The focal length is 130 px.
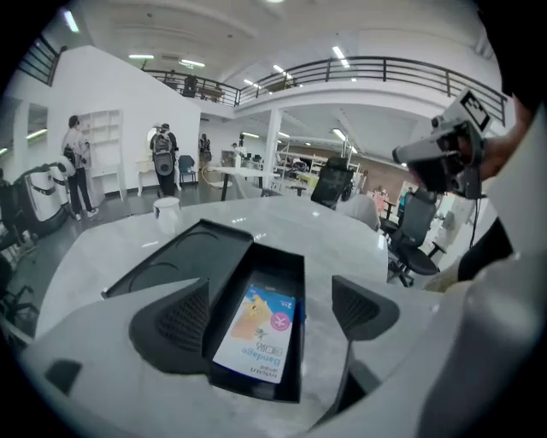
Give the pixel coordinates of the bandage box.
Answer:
(257, 329)

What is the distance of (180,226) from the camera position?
1.056 feet

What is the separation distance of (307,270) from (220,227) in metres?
0.235

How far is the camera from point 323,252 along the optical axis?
14.90 inches

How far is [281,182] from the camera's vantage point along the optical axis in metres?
3.884

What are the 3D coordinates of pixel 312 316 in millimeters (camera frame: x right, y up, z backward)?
(72, -188, -198)

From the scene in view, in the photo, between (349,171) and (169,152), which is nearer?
(349,171)

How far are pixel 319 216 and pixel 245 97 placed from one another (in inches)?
251.89

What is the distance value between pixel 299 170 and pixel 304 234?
10.397 feet

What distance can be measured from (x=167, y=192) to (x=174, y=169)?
0.649 m

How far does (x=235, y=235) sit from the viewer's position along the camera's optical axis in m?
0.271

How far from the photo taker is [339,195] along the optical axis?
5.087 ft

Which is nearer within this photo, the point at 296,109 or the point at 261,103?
the point at 296,109

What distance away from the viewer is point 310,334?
16.8 cm

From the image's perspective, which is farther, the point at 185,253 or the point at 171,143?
the point at 171,143

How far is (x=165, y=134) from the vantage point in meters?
1.826

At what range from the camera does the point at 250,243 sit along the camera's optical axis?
255mm

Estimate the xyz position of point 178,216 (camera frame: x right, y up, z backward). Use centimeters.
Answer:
(-26.1, 0.0, -30.6)
